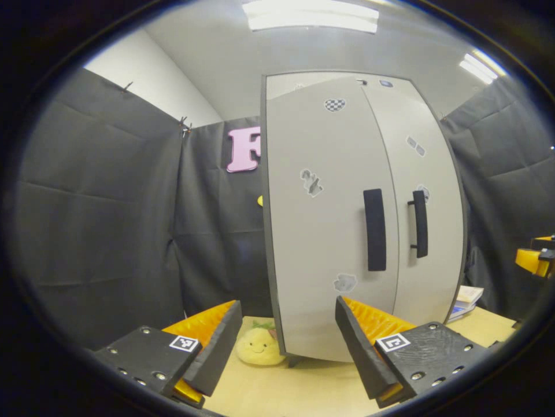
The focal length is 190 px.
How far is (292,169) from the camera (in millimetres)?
385

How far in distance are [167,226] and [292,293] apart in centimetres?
81.7

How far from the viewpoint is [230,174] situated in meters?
1.024

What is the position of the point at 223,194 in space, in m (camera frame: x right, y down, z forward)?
(-0.302, -0.090, 0.996)

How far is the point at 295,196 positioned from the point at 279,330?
15.44 inches

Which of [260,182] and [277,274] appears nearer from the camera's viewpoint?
[277,274]

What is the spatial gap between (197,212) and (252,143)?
560mm

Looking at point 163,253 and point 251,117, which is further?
point 251,117

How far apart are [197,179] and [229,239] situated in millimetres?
449

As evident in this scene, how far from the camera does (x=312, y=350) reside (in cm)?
33.7

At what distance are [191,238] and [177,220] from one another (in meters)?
0.142

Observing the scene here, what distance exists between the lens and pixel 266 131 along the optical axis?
1.420 ft

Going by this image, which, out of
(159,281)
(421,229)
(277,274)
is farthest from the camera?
(159,281)

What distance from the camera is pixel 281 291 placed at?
0.381m

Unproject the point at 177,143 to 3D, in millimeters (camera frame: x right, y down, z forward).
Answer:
(-675, -486, 1036)

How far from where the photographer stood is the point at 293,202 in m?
0.379

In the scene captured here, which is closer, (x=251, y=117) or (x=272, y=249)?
(x=272, y=249)

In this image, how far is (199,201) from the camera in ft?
3.216

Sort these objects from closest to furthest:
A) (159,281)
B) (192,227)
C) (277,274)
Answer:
(277,274) → (159,281) → (192,227)

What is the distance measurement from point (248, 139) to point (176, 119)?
588 millimetres

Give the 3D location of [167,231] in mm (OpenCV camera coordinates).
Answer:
(-597, 136, 866)

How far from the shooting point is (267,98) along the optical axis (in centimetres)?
46.0

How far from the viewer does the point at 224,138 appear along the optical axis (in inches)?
42.84
